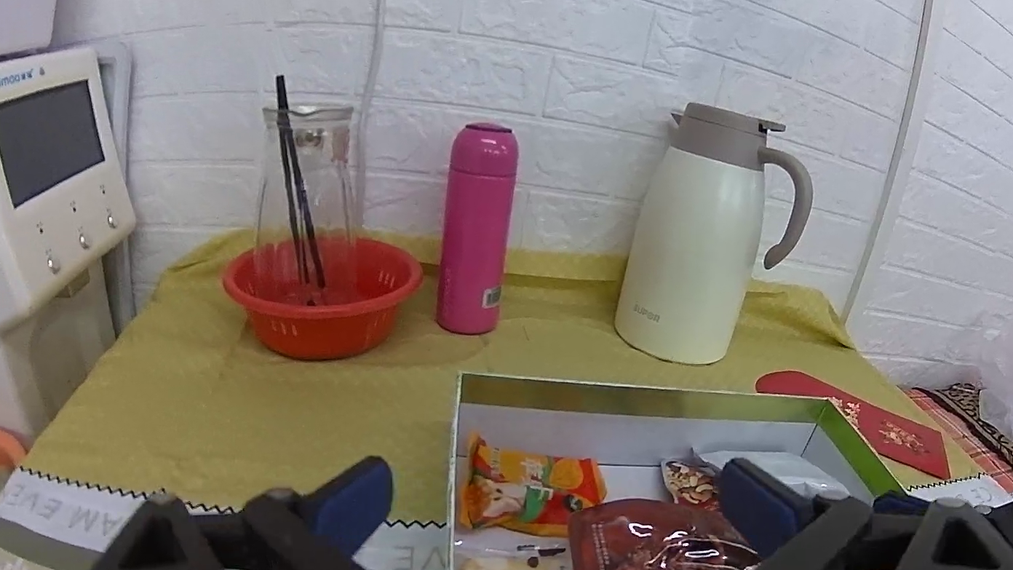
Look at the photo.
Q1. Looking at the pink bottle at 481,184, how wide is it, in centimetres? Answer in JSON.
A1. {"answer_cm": 5.9}

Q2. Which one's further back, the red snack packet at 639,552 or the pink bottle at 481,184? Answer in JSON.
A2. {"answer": "pink bottle"}

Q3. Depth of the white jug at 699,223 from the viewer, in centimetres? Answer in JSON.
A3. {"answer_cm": 49.4}

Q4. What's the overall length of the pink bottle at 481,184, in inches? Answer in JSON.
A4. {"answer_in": 7.8}

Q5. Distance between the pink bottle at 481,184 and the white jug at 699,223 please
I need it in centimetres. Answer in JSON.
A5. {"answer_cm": 20.5}

